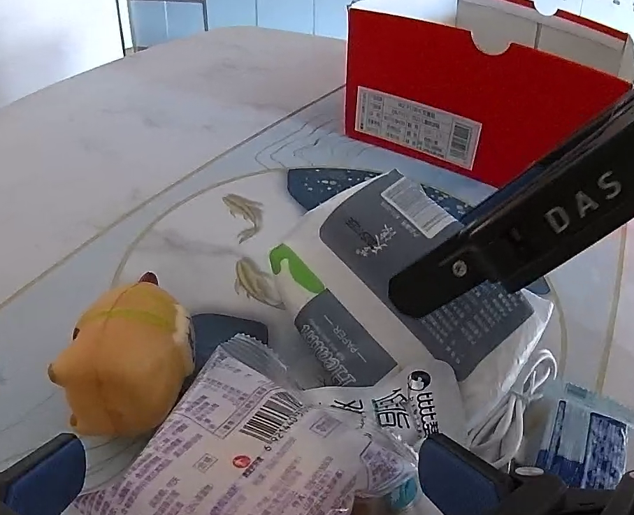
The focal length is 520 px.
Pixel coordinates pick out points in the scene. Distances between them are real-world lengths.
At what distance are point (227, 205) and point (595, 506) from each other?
291 millimetres

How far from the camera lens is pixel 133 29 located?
9.541 feet

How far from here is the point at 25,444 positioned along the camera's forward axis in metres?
0.189

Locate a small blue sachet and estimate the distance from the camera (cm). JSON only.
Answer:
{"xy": [588, 442], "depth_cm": 18.7}

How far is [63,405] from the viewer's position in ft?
0.680

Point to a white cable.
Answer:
(518,400)

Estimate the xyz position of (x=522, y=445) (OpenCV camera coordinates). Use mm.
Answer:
(89, 77, 200)

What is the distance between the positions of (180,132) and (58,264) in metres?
0.181

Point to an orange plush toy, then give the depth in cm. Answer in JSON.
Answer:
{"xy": [119, 365], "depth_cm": 17.0}

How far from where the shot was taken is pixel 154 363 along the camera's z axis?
0.583 ft

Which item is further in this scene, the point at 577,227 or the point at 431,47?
the point at 431,47

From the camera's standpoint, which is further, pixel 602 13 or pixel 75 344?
pixel 602 13

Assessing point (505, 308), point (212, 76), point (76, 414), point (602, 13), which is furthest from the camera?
point (602, 13)

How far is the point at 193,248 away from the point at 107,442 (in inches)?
5.33

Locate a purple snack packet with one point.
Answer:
(231, 498)

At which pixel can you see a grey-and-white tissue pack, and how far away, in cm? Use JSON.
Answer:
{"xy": [371, 281], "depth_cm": 21.0}

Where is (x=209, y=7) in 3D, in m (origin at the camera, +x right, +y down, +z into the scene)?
(-0.532, -1.348, 2.531)

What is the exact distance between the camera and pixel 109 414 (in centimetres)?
17.5

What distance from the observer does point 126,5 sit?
2788 mm

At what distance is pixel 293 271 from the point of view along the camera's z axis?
0.739 feet

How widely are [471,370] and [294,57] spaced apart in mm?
495

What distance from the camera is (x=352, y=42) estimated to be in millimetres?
362
